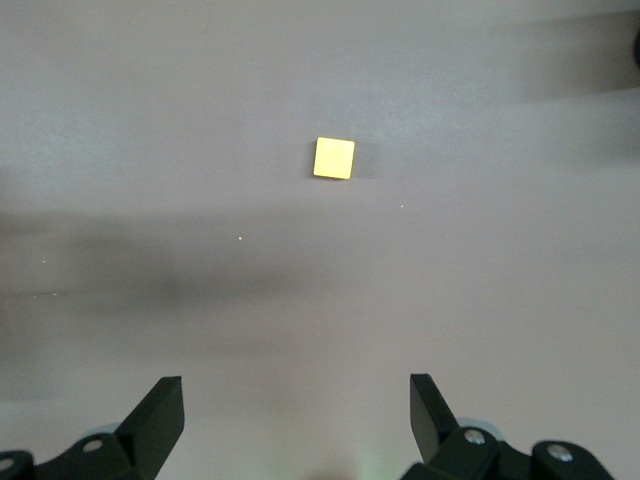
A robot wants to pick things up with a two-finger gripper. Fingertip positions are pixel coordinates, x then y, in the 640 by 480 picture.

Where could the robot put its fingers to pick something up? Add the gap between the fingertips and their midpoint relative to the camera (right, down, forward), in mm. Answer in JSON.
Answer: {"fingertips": [[309, 155], [358, 161]], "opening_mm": 70, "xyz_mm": [16, -118, 548]}

